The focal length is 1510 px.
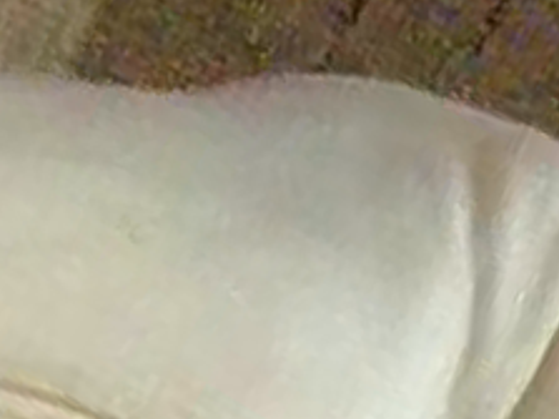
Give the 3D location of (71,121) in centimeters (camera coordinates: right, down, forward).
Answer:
(-3.6, -1.5, 26.4)

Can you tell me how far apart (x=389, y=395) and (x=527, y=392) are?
0.106 ft

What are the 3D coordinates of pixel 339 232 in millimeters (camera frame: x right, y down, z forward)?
(11, 4, 273)

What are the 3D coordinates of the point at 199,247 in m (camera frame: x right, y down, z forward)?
(-0.014, 0.006, 0.261)

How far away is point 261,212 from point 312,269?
14mm

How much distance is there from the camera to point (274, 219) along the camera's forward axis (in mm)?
267

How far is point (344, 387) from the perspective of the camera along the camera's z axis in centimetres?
26.5

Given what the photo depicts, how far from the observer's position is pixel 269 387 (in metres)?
0.260

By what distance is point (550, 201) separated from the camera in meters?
0.307

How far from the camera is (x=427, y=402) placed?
27.6 cm

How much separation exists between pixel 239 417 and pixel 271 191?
41 millimetres

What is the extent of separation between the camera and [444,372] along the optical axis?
28.1cm

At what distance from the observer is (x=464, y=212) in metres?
0.296

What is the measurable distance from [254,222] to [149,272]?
0.068 ft

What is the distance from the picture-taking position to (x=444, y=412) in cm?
28.0

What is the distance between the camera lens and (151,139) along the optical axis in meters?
0.267
